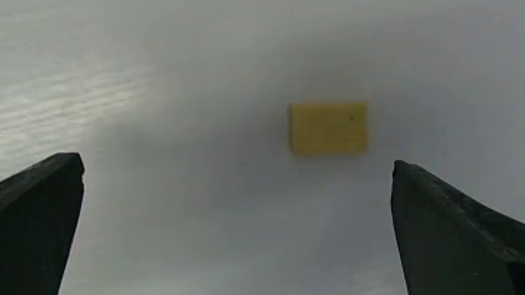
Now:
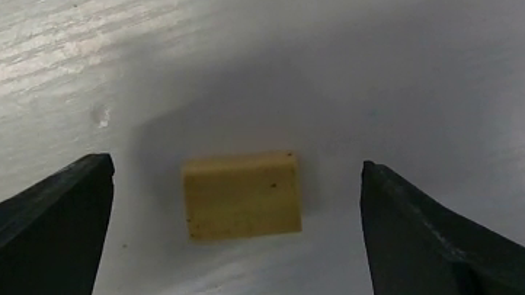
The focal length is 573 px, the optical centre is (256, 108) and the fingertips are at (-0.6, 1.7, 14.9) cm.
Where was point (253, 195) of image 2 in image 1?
[337, 123]
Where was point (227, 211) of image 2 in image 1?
[319, 132]
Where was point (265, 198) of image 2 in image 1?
[345, 125]
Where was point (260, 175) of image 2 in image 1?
[343, 111]
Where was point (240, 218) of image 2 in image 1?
[328, 138]
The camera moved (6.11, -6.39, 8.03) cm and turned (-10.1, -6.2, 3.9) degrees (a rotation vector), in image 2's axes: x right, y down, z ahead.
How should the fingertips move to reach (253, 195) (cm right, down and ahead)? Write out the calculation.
Same point in image 1: (337, 123)
Lens distortion: small
With the camera's turn undone = (337, 123) rotated by (10.1, 6.2, -3.9) degrees = (400, 13)
Shift in y = 13 − 195 = -182 px
Pixels from centre = 13 − 108 = -95 px
Depth = (focal length × move down − pixels from centre × move ahead) / shift = (573 × (-6.39) − (-95) × 8.03) / (-182) = (-3661.47 − (-762.85)) / (-182) = -2898.62 / (-182) = 15.9 cm
Right of the camera = (x − centre x) × depth / focal length = (253 − 256) × 15.9 / 573 = -0.1 cm
Down from the camera = (y − centre y) × depth / focal length = (195 − 108) × 15.9 / 573 = 2.4 cm
Offset = (right, down, depth) − fingertips = (-0.1, 2.4, 15.9) − (-0.6, 1.7, 14.9) = (0.5, 0.7, 1.0) cm
Between the fingers? maybe
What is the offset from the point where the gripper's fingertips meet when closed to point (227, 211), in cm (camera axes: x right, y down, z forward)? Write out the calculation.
Same point in image 1: (319, 132)
Lens distortion: small
With the camera's turn undone = (319, 132) rotated by (10.1, 6.2, -3.9) degrees = (382, 23)
Shift in y = 23 − 211 = -188 px
Pixels from centre = 23 − 108 = -85 px
Depth = (focal length × move down − pixels from centre × move ahead) / shift = (573 × (-6.39) − (-85) × 8.03) / (-188) = (-3661.47 − (-682.55)) / (-188) = -2978.92 / (-188) = 15.8 cm
Right of the camera = (x − centre x) × depth / focal length = (227 − 256) × 15.8 / 573 = -0.8 cm
Down from the camera = (y − centre y) × depth / focal length = (211 − 108) × 15.8 / 573 = 2.8 cm
Offset = (right, down, depth) − fingertips = (-0.8, 2.8, 15.8) − (-0.6, 1.7, 14.9) = (-0.2, 1.1, 0.9) cm
Between the fingers? maybe
